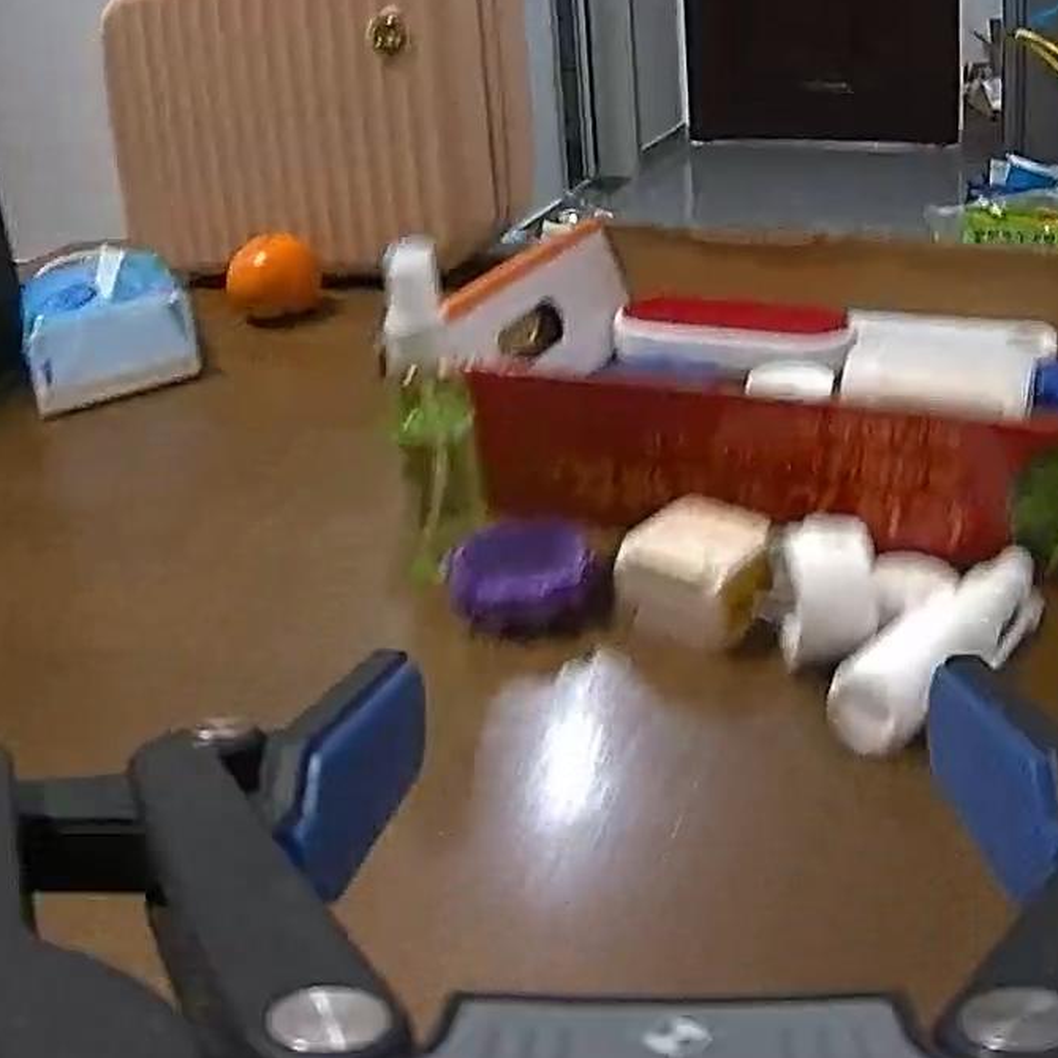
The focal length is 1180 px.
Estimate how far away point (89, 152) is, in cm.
327.4
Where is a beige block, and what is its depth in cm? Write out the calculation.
Position in the image: (698, 571)
Endpoints: (615, 555), (767, 591)
Apparent size = √((767 − 615)² + (591 − 555)²) = 156 px
True size ≈ 5.2 cm
Distance from the camera = focal length × true size ÷ apparent size = 1180 × 5.2 ÷ 156 = 39.3 cm
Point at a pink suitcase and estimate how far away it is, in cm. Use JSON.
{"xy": [315, 97], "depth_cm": 73.9}
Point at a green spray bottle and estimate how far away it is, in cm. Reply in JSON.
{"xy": [434, 437], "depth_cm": 41.1}
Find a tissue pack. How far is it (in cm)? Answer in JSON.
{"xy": [109, 326], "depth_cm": 61.2}
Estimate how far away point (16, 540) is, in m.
0.471
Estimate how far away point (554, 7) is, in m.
3.702
